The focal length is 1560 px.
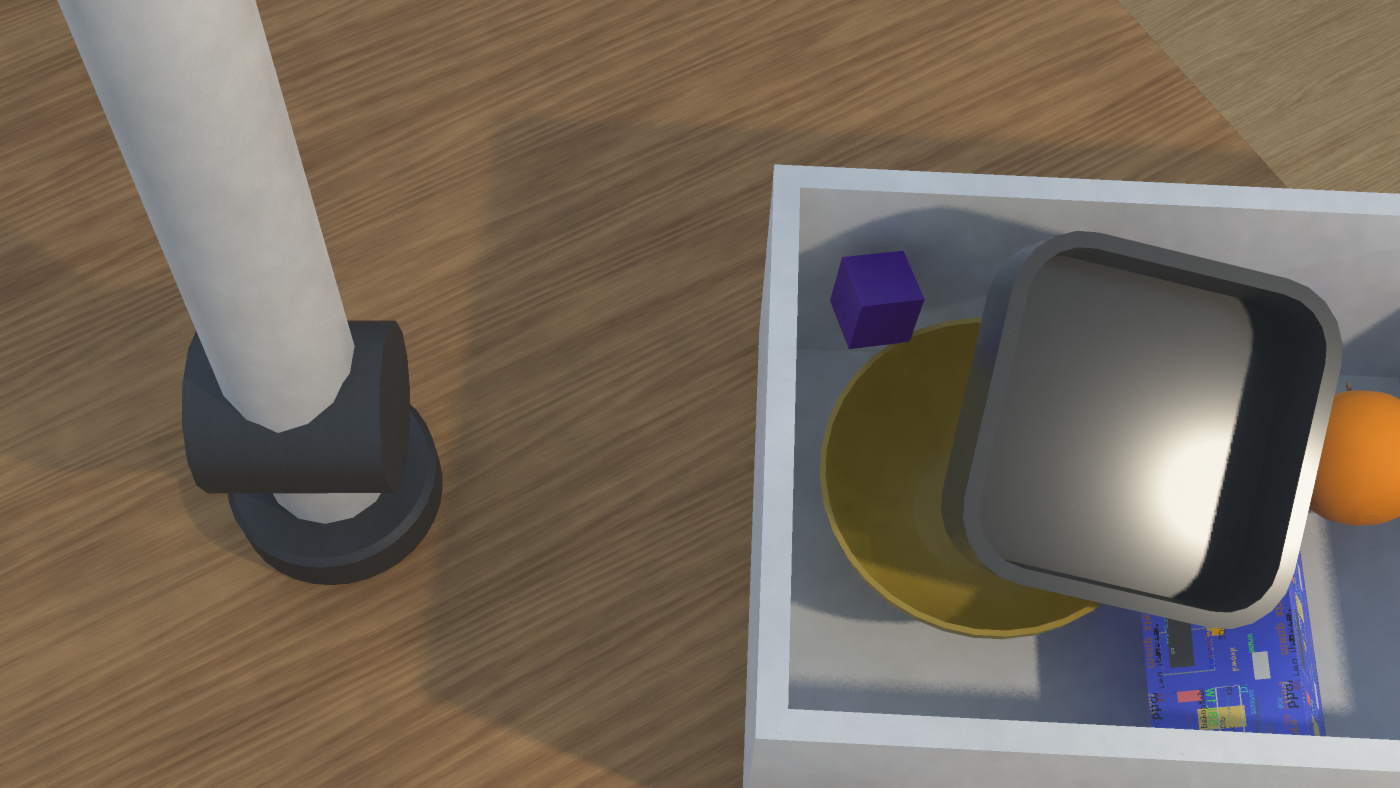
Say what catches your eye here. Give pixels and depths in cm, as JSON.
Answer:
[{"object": "block", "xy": [876, 299], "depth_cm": 80.7}]

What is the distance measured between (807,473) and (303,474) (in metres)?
0.291

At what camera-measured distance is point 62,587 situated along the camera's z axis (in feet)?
2.856

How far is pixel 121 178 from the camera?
100.0 cm

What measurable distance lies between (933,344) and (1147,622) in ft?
0.605

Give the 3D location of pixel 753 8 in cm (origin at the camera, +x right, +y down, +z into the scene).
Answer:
(3.7, -26.5, 107.2)

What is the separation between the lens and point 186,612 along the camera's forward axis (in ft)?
2.837

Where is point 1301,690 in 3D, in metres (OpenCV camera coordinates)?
(0.287, 0.142, 0.743)

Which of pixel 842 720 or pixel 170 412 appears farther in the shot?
pixel 170 412

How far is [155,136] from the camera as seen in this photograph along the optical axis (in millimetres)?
595

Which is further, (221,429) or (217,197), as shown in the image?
(221,429)

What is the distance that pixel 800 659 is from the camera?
0.853 meters

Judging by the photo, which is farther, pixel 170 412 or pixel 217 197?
pixel 170 412

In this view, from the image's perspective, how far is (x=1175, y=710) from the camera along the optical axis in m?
0.767

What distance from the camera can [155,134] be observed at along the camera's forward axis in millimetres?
594

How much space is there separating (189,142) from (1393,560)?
0.683m

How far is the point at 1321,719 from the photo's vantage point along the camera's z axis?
2.611 ft

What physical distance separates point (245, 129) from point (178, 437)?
35.8 cm
